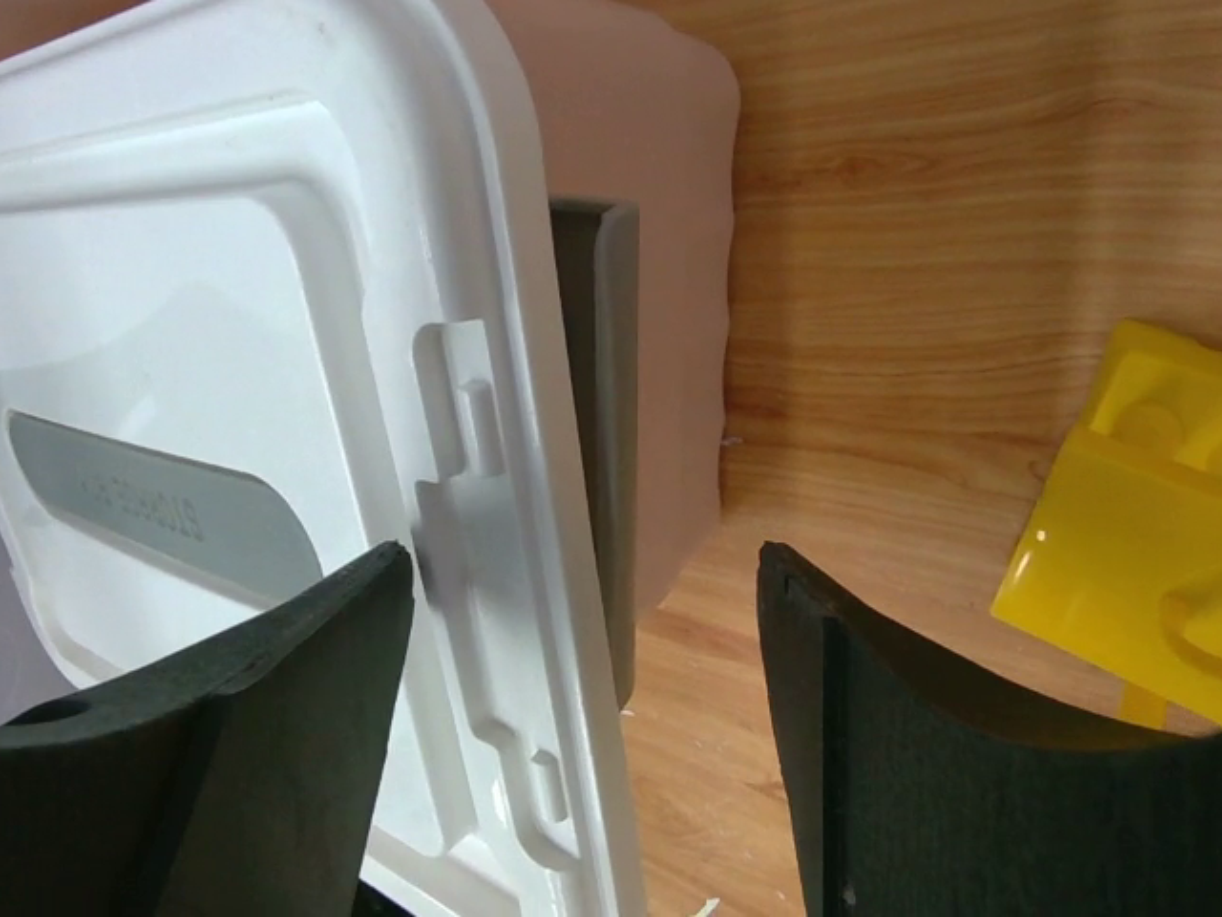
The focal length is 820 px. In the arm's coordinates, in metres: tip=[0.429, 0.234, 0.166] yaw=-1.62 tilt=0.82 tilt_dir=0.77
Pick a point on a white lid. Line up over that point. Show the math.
White lid: at (205, 211)
Spot straight below the gripper: (583, 561)
Error right in the picture: about -0.073 m
Error up in the picture: about 0.059 m
Picture right, in the arm's axes = (cos(yaw), sin(yaw)) = (cos(-1.62), sin(-1.62)) = (-0.049, -0.999)
Picture up, in the arm's axes = (-sin(yaw), cos(yaw)) = (0.999, -0.049)
Move = error right * picture right + error up * picture up = -0.073 * (-0.049, -0.999) + 0.059 * (0.999, -0.049) = (0.063, 0.070) m
New position = tip + move = (0.429, 0.234) + (0.063, 0.070) = (0.492, 0.304) m
Distance to move = sqrt(0.063^2 + 0.070^2) = 0.094 m
Already lined up (within 0.02 m)? 0.094 >= 0.02, so no
